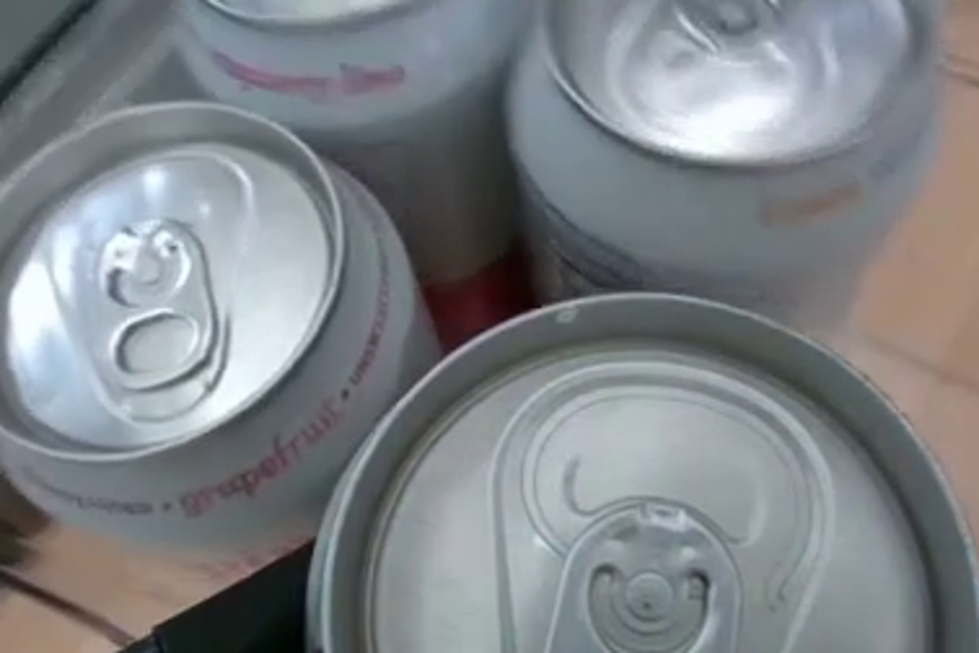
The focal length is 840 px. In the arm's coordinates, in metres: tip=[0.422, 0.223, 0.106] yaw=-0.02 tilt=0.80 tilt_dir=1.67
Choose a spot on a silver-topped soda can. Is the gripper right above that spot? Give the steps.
Silver-topped soda can: pixel (726, 89)
Going straight down, the gripper lands at: (584, 578)
Gap right in the picture ≈ 0.023 m
Gap up in the picture ≈ 0.058 m
Picture right, in the arm's axes = (cos(yaw), sin(yaw)) = (cos(-0.02), sin(-0.02)) = (1.000, -0.020)
Picture up, in the arm's axes = (-sin(yaw), cos(yaw)) = (0.020, 1.000)
Move = gap right × picture right + gap up × picture up = 0.023 × (1.000, -0.020) + 0.058 × (0.020, 1.000) = (0.024, 0.058) m
Goal = tip + move = (0.422, 0.223) + (0.024, 0.058) = (0.446, 0.281) m
Length of the move = √(0.024² + 0.058²) = 0.063 m
Lined up (within 0.02 m)? 0.063 ≥ 0.02, so no
